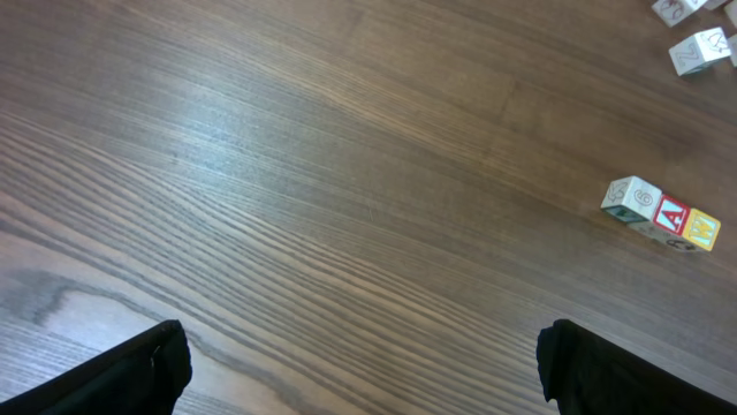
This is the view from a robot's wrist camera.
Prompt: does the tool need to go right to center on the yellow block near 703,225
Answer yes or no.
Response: yes

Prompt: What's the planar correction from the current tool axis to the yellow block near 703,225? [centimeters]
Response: Move the gripper 30 cm right and 9 cm down.

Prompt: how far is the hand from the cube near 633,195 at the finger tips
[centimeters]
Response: The gap is 33 cm.

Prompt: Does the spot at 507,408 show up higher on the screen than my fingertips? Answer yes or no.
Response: No.

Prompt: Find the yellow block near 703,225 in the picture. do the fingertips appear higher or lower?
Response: In the picture, the fingertips appear lower than the yellow block near 703,225.

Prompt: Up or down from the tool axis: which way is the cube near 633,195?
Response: For pointing at the cube near 633,195, the required vertical shift in gripper coordinates is down.

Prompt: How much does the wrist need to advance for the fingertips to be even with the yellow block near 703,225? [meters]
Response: 0.22 m from the fingertips.

